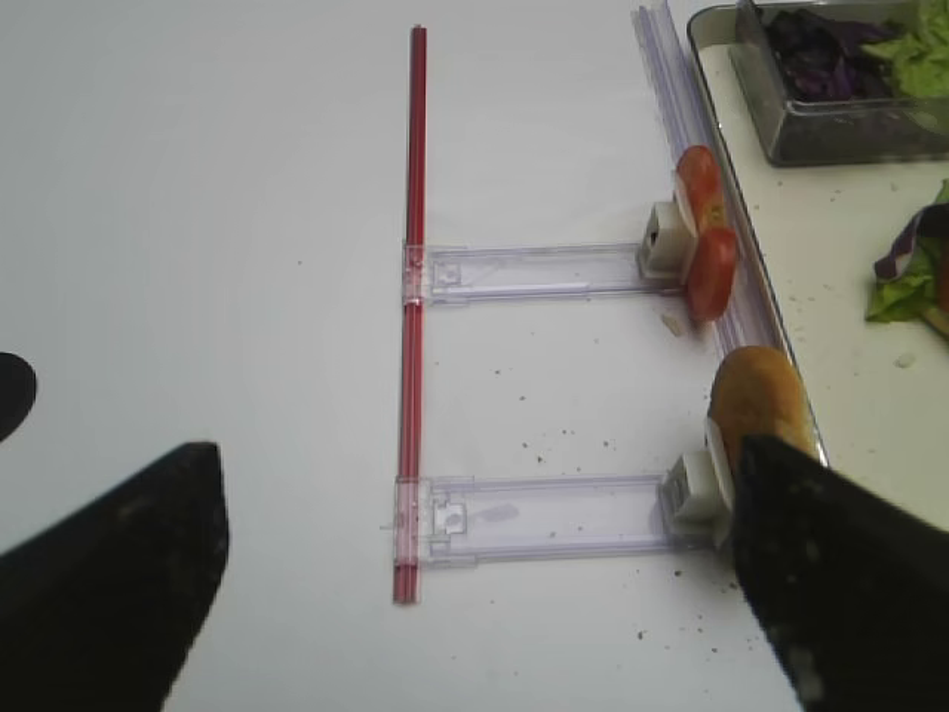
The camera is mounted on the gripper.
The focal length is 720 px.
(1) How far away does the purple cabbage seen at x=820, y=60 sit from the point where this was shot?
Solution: 48.4 centimeters
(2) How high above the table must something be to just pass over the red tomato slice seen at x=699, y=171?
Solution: 6.0 centimeters
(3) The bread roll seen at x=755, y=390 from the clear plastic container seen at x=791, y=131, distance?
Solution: 21.5 centimeters
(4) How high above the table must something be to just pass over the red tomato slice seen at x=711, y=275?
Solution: 5.8 centimeters
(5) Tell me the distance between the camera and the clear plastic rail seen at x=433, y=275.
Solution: 40.8 centimeters
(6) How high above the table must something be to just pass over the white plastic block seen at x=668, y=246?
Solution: 4.6 centimeters
